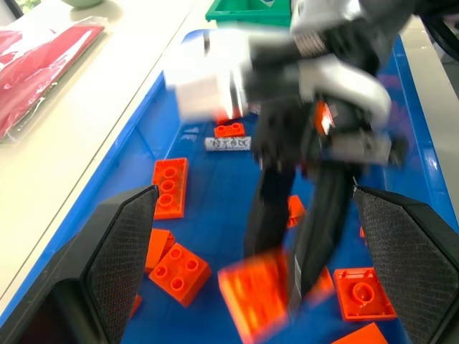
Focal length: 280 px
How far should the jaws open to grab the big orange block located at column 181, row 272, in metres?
0.03 m

